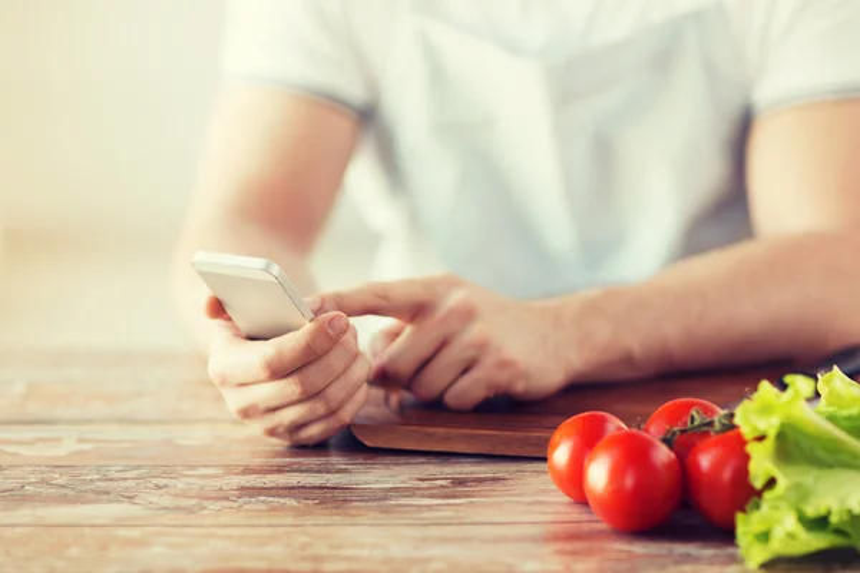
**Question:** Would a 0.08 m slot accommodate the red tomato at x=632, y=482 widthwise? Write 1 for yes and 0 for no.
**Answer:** 1

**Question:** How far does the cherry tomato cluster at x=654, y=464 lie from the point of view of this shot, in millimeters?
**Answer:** About 885 mm.

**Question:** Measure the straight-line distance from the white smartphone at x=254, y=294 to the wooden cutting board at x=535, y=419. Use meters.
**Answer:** approx 0.212 m

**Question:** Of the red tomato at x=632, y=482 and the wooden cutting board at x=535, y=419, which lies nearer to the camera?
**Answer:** The red tomato is closest.

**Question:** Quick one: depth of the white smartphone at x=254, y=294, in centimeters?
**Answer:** I'd estimate 101.2 cm.

